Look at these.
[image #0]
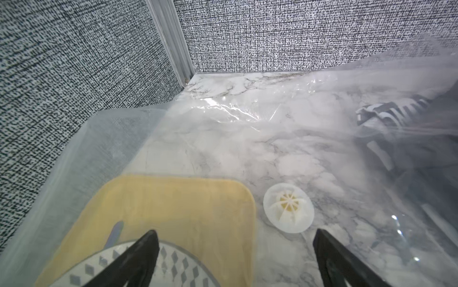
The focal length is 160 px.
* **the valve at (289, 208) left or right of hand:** right
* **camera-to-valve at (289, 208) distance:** 0.18 meters
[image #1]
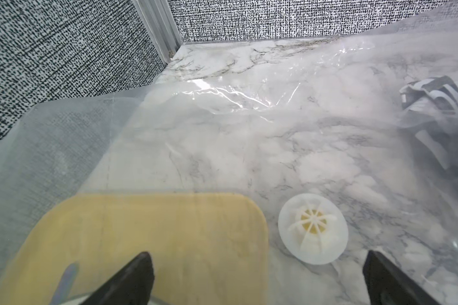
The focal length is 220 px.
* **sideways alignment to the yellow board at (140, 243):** 0.10 meters to the left
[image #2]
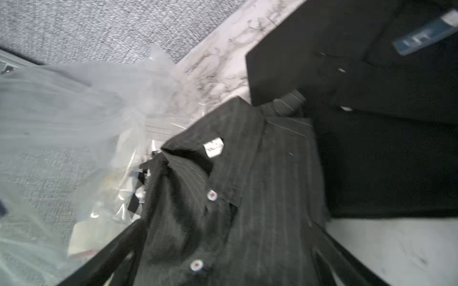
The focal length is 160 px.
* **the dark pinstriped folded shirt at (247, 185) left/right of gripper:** right
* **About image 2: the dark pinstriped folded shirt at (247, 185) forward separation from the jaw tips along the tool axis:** 0.07 meters
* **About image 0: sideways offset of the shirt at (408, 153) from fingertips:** 0.22 meters to the right
